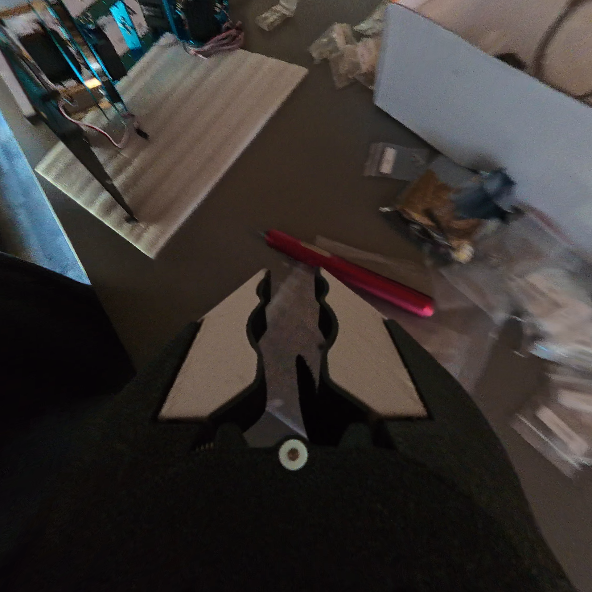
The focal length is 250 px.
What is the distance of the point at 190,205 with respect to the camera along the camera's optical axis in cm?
29.5

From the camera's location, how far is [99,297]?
0.931 ft

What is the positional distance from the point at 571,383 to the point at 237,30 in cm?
56.6

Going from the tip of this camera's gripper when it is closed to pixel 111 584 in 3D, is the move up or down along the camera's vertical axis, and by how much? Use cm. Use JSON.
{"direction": "down", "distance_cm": 5.8}

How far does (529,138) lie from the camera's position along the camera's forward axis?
18.0 centimetres

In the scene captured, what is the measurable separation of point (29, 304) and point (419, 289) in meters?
0.360

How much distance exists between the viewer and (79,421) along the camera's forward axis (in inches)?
8.04

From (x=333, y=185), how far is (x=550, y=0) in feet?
0.685

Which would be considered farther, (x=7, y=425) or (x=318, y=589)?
(x=7, y=425)

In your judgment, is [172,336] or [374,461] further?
[172,336]

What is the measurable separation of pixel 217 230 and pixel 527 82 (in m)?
0.274

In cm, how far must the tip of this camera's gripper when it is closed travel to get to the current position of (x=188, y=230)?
19.1

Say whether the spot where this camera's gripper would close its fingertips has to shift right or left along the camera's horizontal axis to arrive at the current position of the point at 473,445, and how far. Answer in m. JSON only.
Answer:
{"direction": "right", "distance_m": 0.041}

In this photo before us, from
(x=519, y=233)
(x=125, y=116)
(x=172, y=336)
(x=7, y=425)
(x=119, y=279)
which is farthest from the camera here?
(x=125, y=116)

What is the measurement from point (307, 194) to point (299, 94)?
0.496 feet

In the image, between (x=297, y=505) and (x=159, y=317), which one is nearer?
(x=297, y=505)

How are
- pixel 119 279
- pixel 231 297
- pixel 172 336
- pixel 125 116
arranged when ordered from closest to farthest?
pixel 231 297
pixel 172 336
pixel 119 279
pixel 125 116

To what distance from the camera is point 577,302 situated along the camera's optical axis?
0.585 feet

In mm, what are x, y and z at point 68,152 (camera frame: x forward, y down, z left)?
(367, -212, 336)

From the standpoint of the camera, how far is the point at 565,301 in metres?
0.181

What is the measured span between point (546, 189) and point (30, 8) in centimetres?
51.9

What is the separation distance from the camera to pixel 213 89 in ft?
1.128

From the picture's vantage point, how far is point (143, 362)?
0.819 ft

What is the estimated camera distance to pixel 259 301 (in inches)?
4.10

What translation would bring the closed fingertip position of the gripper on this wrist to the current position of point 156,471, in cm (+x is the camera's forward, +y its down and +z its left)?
(-10.1, 5.2, 2.8)

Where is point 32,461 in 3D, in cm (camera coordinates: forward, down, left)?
(17.4, 11.6, 18.4)

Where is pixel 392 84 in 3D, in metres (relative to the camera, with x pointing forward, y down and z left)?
(0.249, -0.212, -0.097)
